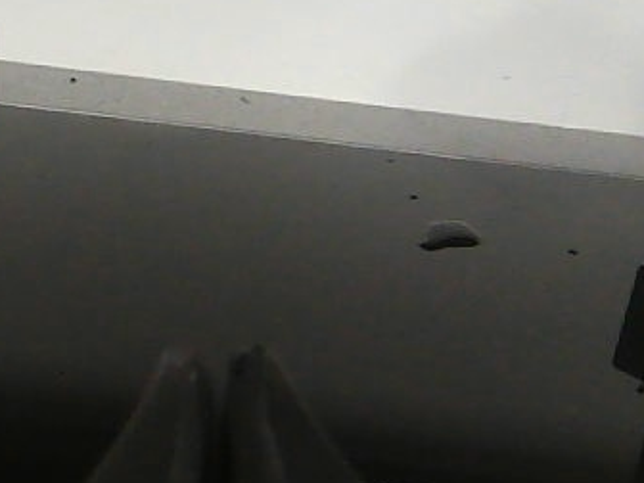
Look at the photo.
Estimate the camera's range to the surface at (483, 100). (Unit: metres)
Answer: 0.582 m
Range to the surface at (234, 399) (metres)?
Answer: 0.103 m
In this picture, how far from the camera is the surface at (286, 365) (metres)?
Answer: 0.304 m
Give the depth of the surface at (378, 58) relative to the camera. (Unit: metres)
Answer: 0.566 m
